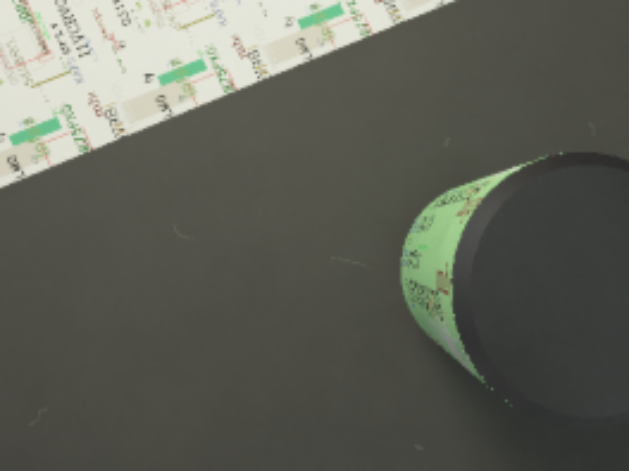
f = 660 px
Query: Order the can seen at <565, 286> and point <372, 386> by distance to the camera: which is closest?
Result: the can seen at <565, 286>
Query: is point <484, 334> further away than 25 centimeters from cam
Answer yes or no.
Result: no
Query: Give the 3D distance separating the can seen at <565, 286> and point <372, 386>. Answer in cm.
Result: 12.7 centimeters
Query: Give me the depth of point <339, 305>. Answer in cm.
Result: 27.7 centimeters
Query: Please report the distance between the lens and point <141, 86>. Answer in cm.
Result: 27.7 centimeters
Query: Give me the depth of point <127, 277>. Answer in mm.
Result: 277 millimeters
